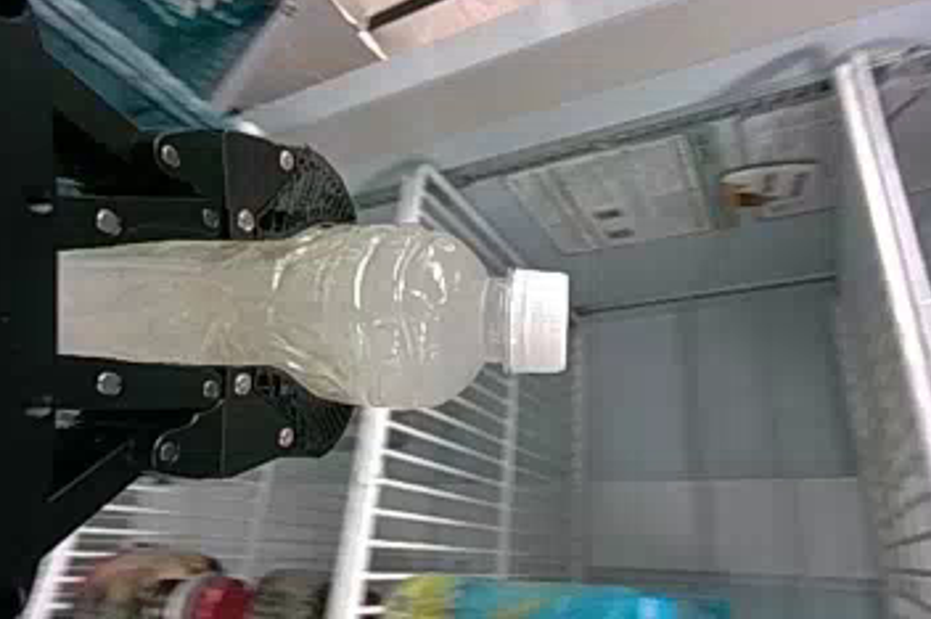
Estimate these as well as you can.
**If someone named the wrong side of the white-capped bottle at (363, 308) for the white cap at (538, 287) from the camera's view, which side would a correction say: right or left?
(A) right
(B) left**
A

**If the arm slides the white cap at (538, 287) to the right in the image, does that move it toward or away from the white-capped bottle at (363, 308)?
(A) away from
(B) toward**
A

